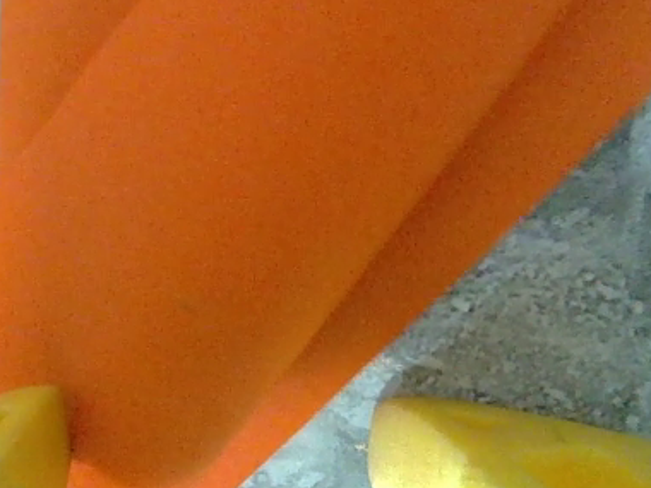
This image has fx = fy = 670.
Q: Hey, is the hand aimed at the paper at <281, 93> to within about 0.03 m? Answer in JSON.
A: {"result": false}
